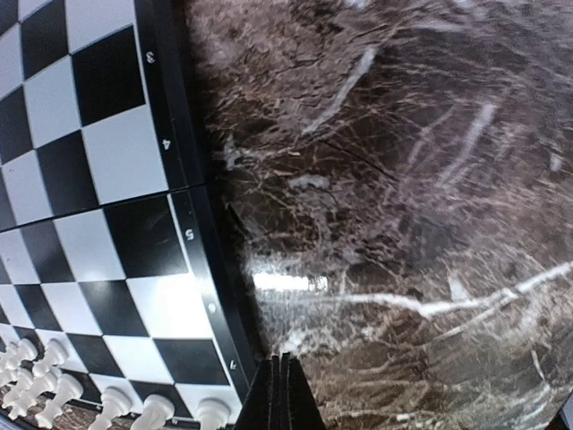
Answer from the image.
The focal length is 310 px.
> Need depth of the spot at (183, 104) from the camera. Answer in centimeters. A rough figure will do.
10 cm
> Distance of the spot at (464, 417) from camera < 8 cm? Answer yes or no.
no
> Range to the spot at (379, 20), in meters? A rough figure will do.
0.09 m
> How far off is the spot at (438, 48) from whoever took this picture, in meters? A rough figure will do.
0.09 m
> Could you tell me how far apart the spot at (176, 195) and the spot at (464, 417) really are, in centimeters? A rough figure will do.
22 cm
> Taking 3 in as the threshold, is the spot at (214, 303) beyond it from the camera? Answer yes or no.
yes
